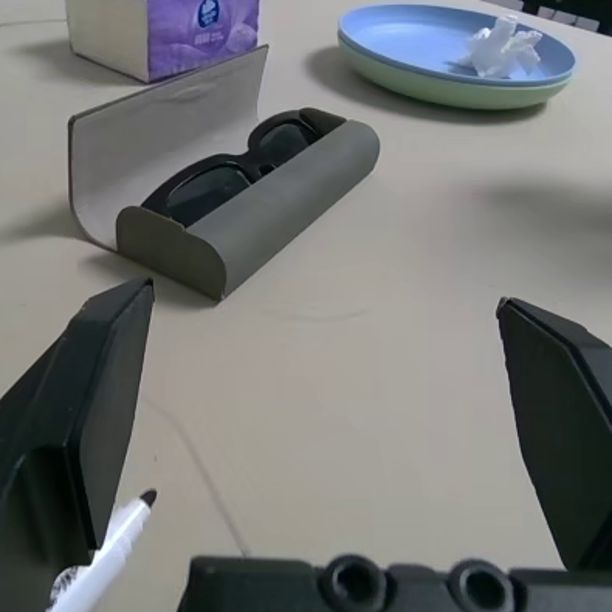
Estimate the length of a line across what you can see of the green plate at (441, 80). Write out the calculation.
Real size ≈ 14.9 cm
Opposite edges: (351, 66), (548, 98)
Size in pixels = sqrt((548 - 351)^2 + (98 - 66)^2) = 200 px
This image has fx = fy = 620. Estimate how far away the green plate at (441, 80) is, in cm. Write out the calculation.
Depth = focal length * real size / size in pixels = 620 * 14.9 / 200 = 46.2 cm
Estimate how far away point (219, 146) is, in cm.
35.8
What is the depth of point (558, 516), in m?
0.096
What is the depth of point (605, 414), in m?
0.087
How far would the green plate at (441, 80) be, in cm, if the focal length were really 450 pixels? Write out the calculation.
Depth = focal length * real size / size in pixels = 450 * 14.9 / 200 = 33.5 cm
